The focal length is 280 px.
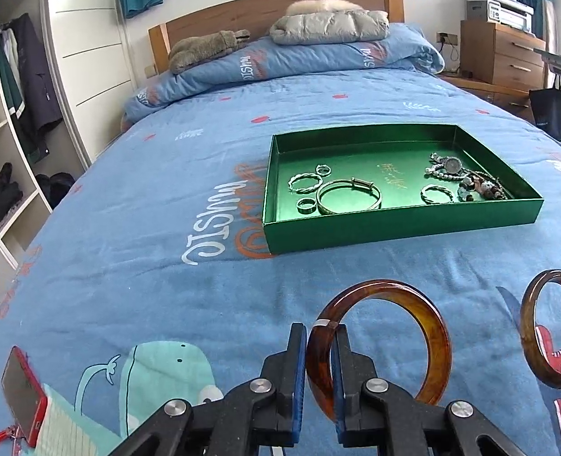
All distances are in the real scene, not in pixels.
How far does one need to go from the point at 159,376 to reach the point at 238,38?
1401 mm

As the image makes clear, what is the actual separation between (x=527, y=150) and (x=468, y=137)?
17.0 cm

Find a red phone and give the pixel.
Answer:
[24, 395]

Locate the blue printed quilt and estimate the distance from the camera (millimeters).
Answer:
(177, 294), 239 millimeters

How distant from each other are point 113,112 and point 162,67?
42.1 centimetres

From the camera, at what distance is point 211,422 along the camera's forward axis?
5.9 centimetres

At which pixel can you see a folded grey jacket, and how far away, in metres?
(330, 26), 0.989 metres

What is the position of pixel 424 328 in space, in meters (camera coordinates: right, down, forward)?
(0.069, 0.048, 0.115)

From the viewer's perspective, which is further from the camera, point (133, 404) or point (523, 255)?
point (523, 255)

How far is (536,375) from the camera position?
0.083 m

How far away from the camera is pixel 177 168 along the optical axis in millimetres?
472

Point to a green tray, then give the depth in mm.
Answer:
[402,224], 225 mm

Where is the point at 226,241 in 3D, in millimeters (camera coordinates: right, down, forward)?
(-55, 13, 278)

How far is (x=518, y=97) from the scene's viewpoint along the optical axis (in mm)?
1124

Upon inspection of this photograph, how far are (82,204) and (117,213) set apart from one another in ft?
0.674

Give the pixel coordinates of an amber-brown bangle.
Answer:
(429, 326)

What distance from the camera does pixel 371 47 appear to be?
1028 millimetres

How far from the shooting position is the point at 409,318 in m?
0.175

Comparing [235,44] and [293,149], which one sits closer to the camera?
[293,149]

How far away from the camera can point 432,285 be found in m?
0.189

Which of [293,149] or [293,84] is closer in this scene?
[293,149]

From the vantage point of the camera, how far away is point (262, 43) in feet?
3.653
